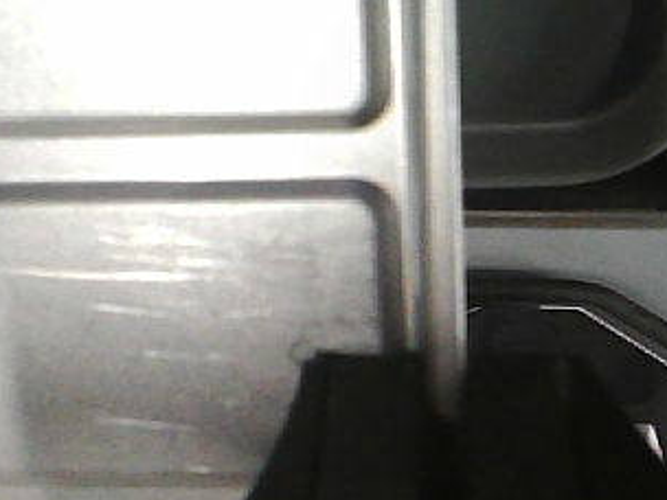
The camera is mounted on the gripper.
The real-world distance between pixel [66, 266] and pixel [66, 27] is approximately 2.9 cm.
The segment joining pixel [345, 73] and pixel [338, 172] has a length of 1.2 cm.
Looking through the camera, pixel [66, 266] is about 13.4 cm away.
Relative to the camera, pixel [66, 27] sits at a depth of 12.4 cm.
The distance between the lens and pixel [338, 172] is 12.5 cm.
